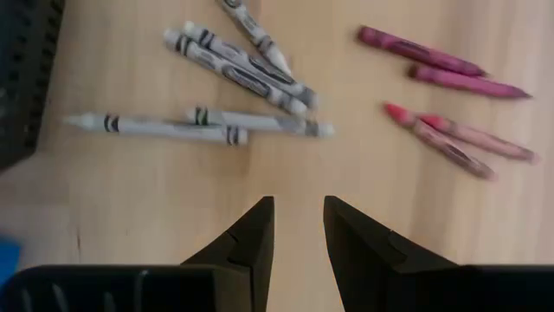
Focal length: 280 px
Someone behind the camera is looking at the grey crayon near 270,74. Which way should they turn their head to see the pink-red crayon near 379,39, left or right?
Right.
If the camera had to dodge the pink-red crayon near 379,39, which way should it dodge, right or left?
Left.
